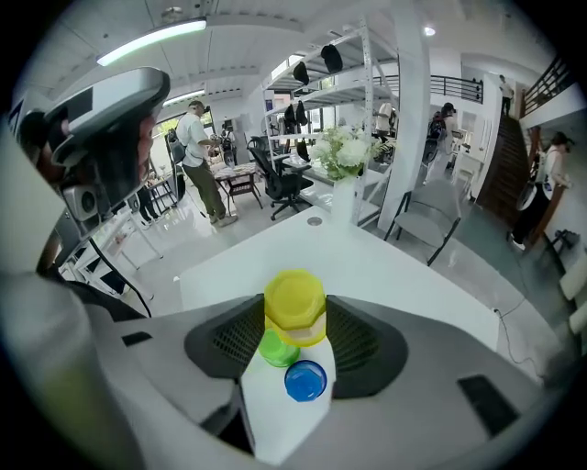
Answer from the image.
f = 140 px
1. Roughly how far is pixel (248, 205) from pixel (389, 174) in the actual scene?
6.9 ft
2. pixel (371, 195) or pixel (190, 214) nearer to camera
pixel (371, 195)
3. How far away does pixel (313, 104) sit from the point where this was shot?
4.6 ft
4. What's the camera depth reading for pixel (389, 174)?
4.0 ft
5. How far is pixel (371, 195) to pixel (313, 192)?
3.4 ft
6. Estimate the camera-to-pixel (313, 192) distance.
7.0 ft
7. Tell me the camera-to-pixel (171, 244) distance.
5.4 ft
